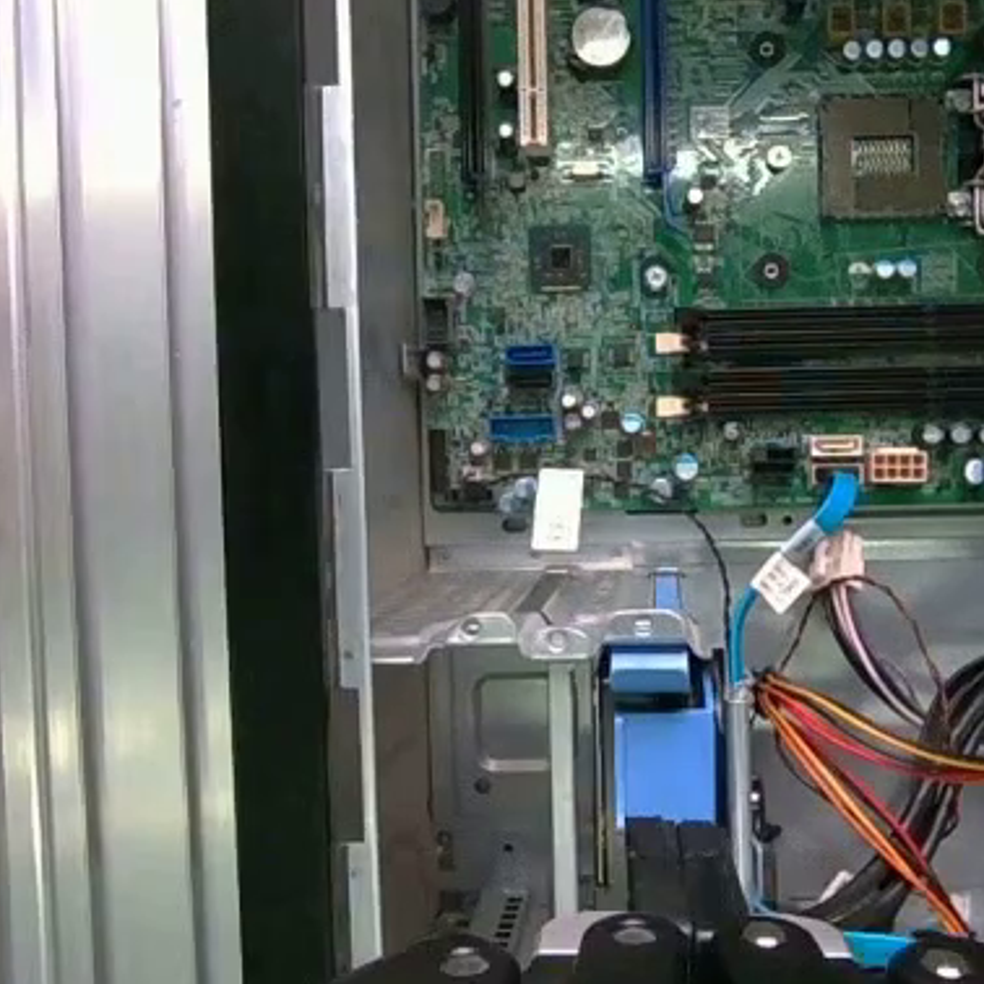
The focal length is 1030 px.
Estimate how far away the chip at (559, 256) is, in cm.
35.4
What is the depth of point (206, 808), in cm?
38.4
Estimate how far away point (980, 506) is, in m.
0.355
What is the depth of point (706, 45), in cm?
34.7
